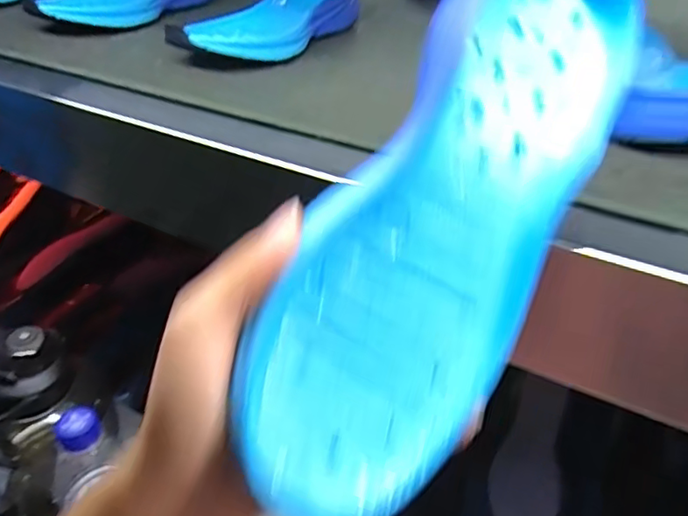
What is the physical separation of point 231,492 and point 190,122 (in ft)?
1.069

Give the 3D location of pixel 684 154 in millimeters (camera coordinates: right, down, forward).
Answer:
(234, -71, 408)

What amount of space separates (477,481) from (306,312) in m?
0.576

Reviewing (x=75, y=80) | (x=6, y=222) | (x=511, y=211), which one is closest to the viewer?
(x=511, y=211)

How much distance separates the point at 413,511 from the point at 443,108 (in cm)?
56.1

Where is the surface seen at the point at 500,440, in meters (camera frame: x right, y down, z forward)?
(0.190, 0.222, 0.722)

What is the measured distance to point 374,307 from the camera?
22.5 cm

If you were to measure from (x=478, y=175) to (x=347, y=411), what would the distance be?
0.352ft

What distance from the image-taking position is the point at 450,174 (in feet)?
0.771

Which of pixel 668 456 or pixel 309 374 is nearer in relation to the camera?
pixel 309 374

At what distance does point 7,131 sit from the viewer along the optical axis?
19.64 inches

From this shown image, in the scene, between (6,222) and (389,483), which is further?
(6,222)

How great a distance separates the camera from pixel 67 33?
609 mm

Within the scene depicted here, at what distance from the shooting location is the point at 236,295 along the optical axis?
202 millimetres

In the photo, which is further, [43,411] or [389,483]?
[43,411]

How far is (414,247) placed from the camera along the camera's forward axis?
232mm

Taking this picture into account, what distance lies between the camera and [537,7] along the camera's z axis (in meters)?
0.246

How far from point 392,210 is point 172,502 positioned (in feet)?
0.425

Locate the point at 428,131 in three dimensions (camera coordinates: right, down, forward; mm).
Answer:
(33, -50, 230)

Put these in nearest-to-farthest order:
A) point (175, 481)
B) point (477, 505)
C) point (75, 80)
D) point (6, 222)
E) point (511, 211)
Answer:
point (175, 481)
point (511, 211)
point (75, 80)
point (477, 505)
point (6, 222)

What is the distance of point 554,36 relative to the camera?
0.253m

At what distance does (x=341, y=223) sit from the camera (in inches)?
8.57

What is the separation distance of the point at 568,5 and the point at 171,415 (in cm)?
23.2
